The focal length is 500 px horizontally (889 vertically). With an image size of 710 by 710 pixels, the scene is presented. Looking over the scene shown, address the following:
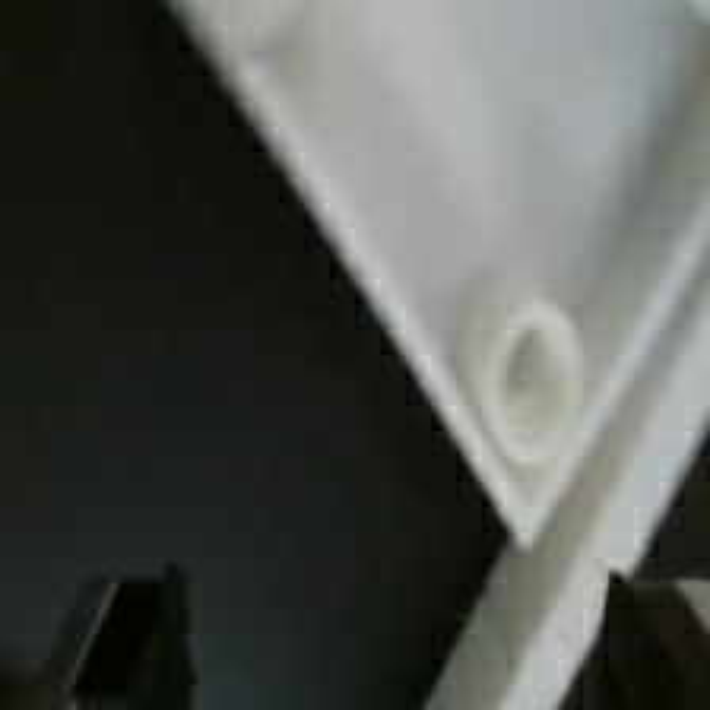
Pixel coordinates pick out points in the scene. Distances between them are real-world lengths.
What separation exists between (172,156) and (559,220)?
0.138 metres

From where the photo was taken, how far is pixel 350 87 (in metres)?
0.164

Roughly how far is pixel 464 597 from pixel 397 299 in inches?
3.58

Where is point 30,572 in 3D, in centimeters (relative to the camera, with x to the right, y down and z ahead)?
(-11.9, 4.5, 18.0)

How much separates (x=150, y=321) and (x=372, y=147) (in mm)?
82

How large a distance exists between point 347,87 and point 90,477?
11.8 cm

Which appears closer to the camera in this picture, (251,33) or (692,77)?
(251,33)

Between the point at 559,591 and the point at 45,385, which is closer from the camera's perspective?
the point at 45,385

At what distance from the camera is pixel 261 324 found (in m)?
0.177

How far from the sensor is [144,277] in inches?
6.57

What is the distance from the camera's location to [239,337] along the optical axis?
17.6cm

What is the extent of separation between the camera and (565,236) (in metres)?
0.191

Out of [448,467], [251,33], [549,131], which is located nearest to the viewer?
[251,33]

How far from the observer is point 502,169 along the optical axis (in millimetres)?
181

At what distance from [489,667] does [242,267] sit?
134 millimetres

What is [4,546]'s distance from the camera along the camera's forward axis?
176mm

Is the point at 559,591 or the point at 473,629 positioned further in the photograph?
the point at 473,629

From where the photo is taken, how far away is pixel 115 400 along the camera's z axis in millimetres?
173

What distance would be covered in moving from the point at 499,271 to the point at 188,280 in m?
0.112

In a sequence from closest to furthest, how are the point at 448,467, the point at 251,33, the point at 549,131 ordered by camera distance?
1. the point at 251,33
2. the point at 549,131
3. the point at 448,467

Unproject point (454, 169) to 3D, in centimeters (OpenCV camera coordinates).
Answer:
(3.3, -3.6, 17.7)

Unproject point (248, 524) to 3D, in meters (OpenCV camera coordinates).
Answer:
(-0.043, 0.038, 0.192)

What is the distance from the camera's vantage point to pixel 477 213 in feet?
0.596
